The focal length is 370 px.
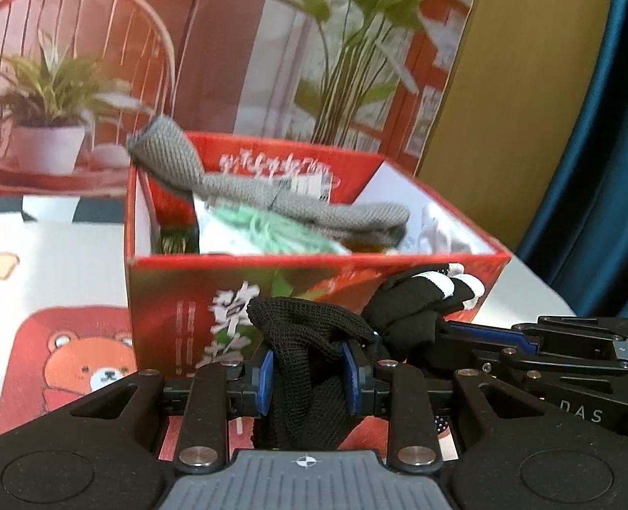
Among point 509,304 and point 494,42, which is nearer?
point 509,304

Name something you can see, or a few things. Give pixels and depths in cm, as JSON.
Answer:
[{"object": "black knit glove", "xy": [304, 336], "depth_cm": 13.7}, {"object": "cartoon bear cloth", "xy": [81, 361], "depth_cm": 23.5}, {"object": "red strawberry-print box", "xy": [176, 301], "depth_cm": 18.3}]

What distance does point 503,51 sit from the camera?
1.889 feet

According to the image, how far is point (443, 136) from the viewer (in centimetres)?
70.0

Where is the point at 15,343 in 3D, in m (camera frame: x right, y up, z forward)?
(-0.240, -0.071, 0.220)

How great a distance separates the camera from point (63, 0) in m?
0.35

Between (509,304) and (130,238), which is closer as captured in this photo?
(130,238)

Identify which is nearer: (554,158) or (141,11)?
(141,11)

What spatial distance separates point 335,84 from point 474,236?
39.8 centimetres

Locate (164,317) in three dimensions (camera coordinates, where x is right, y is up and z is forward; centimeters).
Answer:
(-8.0, -3.4, 18.6)

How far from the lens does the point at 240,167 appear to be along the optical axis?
1.250ft

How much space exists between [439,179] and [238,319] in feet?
2.13

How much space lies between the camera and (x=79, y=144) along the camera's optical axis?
497mm

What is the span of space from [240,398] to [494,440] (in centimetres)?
6.5

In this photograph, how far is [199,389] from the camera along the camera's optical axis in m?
0.09

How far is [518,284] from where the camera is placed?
527 millimetres

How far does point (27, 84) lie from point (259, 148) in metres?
0.42

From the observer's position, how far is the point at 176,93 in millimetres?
514
